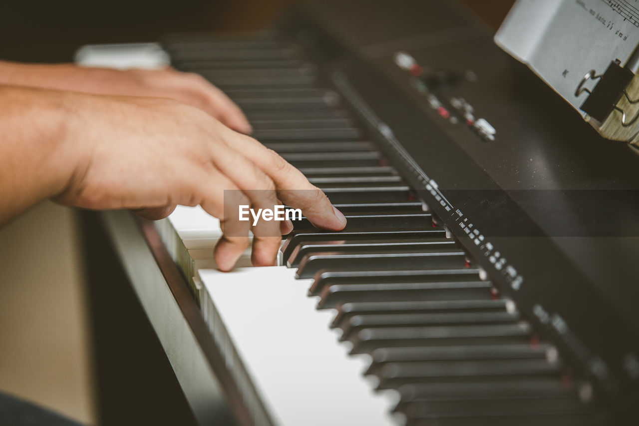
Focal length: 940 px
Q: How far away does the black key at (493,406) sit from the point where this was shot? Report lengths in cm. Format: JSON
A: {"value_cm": 43.5}
